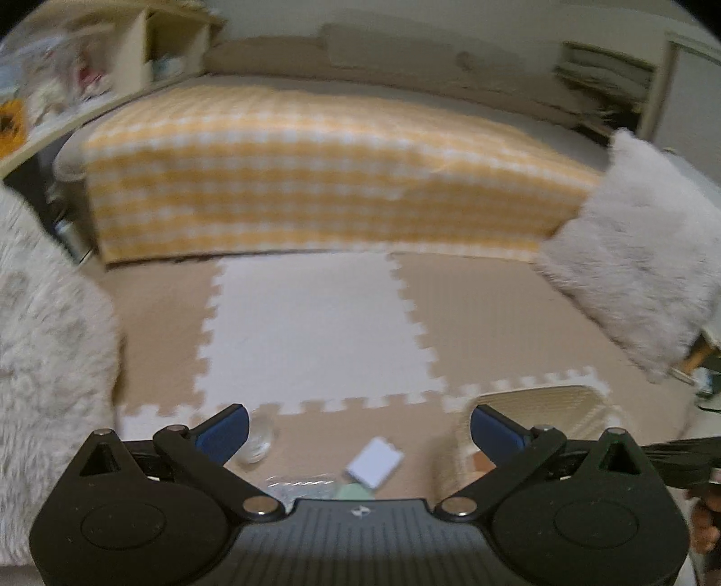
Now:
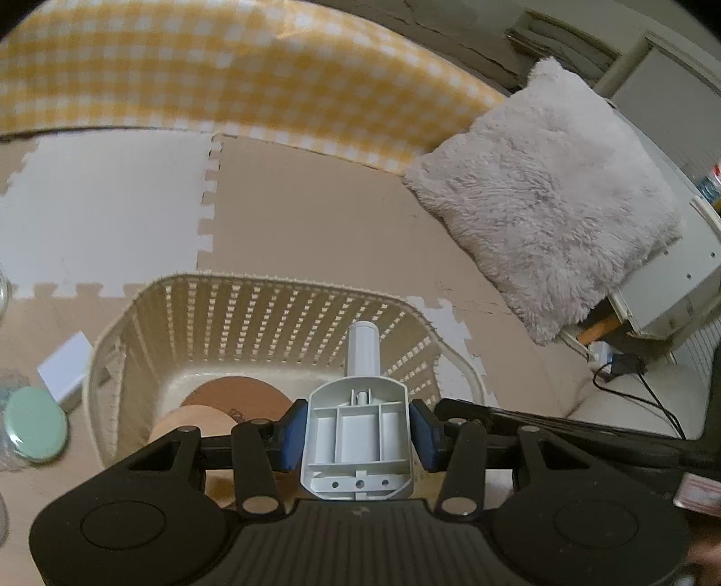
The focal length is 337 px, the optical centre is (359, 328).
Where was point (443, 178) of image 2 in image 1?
[568, 263]
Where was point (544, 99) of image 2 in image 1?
[628, 178]
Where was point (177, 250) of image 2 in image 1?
[413, 363]
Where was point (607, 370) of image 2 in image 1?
[708, 391]
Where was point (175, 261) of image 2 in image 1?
[415, 372]
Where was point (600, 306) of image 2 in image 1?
[695, 341]
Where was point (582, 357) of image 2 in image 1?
[687, 384]
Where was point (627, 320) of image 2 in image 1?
[716, 346]
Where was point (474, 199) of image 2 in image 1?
[595, 279]
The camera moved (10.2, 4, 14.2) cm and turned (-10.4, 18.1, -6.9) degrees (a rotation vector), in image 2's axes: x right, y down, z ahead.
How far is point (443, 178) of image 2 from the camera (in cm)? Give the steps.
Match in image 1: (568, 263)
Lens distortion: too large to triangulate
Estimated depth ≈ 47.4 cm
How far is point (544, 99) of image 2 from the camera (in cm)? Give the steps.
Match in image 1: (628, 178)
Lens distortion: too large to triangulate
Estimated depth ≈ 36.0 cm
